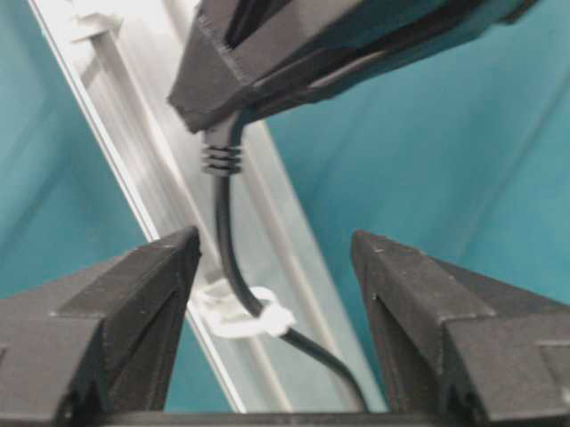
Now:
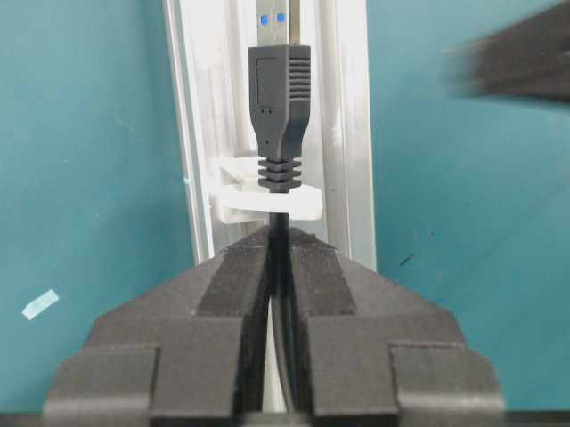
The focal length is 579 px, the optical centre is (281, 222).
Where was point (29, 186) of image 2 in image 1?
out of view
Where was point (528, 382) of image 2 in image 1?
[450, 158]
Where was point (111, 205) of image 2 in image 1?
out of view
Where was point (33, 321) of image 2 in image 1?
out of view
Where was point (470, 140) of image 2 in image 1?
out of view
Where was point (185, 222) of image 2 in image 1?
[59, 73]
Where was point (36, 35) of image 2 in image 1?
out of view
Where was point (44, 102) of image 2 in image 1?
out of view
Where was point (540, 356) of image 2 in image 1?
[452, 130]
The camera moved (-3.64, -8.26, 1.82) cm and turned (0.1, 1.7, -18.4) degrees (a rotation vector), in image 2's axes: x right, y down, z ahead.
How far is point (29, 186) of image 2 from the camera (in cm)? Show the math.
Match in image 1: out of view, so can't triangulate
Estimated depth: about 18.2 cm
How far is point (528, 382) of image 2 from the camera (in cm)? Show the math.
Match in image 1: (450, 158)
Lens distortion: small
With the camera's turn undone = (450, 158) rotated by (-0.1, -1.7, 18.4) degrees = (443, 213)
Parallax in y = 213 - 382 = -169 px
Pixels from centre = 213 - 222 = -9 px
Depth = (focal length * move down - pixels from centre * move ahead) / parallax = (579 * (-8.26) - (-9) * 1.82) / (-169) = (-4782.54 - (-16.38)) / (-169) = -4766.16 / (-169) = 28.2 cm
